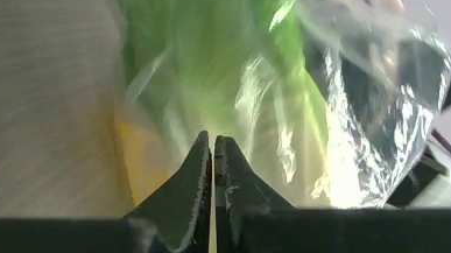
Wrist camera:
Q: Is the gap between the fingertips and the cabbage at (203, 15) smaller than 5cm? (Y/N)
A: N
